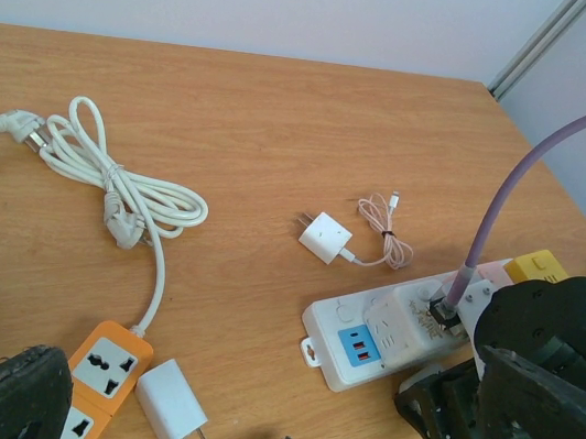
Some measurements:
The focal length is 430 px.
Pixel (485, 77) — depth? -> 88 centimeters
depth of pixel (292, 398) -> 37 centimeters
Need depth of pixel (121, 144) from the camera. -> 46 centimeters
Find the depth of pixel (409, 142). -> 66 centimeters
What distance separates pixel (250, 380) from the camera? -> 37 centimeters
